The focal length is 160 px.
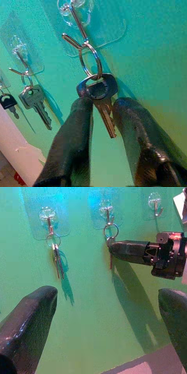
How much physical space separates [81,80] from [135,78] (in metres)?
0.04

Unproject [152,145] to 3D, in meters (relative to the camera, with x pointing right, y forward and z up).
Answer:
(0.024, 0.062, -0.021)

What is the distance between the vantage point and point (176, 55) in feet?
0.24

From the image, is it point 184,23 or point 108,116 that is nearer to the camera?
point 184,23

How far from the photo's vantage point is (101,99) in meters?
0.11

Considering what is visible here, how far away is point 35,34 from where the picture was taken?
12.6 centimetres

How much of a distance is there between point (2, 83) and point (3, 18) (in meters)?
0.12

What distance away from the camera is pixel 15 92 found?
0.734 feet

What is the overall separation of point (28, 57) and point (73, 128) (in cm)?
11.1

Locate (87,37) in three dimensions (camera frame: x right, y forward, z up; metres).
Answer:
(-0.004, 0.094, 0.034)

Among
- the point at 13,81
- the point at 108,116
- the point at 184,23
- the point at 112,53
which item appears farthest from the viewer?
the point at 13,81

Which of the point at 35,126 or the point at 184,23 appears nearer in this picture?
the point at 184,23

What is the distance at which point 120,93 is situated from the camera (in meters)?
0.11

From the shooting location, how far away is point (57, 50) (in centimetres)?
11.9

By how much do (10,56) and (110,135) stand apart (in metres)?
0.14

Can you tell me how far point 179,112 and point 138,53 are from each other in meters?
0.04

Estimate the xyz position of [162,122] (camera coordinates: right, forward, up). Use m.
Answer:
(0.042, 0.096, -0.018)

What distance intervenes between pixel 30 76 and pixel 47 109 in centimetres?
4.4

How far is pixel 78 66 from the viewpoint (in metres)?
0.11

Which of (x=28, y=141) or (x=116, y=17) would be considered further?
(x=28, y=141)

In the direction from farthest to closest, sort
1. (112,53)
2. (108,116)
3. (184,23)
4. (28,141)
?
(28,141)
(108,116)
(112,53)
(184,23)

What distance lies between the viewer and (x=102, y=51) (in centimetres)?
9.6

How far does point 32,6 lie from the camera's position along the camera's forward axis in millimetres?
112
